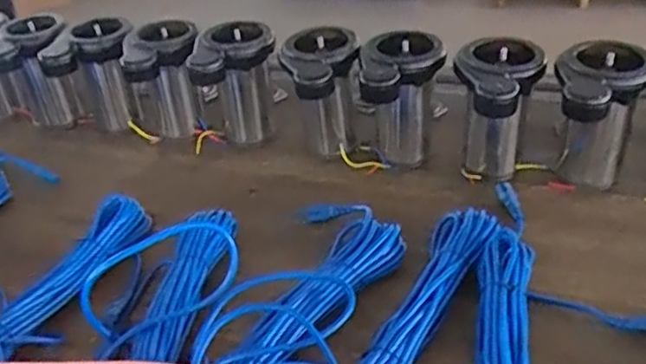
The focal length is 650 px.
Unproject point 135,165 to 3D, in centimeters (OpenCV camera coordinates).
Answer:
(-32.2, -2.9, 112.0)

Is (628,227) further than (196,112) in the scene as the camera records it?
No

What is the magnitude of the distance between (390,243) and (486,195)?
20.0cm

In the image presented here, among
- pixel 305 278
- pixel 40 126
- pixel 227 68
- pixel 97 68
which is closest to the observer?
pixel 305 278

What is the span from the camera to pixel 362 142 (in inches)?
42.73

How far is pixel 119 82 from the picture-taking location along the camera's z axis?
3.751 ft

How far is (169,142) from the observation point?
3.735ft

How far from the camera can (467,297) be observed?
2.480ft

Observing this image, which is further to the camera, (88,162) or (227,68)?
(88,162)

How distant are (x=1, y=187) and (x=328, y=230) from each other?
1.833 ft

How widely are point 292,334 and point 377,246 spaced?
169mm

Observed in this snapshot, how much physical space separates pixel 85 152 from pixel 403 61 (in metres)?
0.651

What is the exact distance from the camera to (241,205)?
3.335 feet

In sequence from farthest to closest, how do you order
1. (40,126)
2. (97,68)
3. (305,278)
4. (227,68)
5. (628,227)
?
1. (40,126)
2. (97,68)
3. (227,68)
4. (628,227)
5. (305,278)

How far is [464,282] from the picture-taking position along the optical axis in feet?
2.525

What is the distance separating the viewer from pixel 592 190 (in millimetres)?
947

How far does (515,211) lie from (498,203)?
0.032 meters

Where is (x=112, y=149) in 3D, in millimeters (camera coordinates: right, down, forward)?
(-384, -59, 1188)

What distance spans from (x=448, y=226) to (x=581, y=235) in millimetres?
186

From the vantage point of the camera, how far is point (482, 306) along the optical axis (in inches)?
28.91

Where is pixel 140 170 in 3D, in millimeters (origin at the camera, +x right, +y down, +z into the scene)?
(-310, -20, 1109)

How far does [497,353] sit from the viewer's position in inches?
26.56
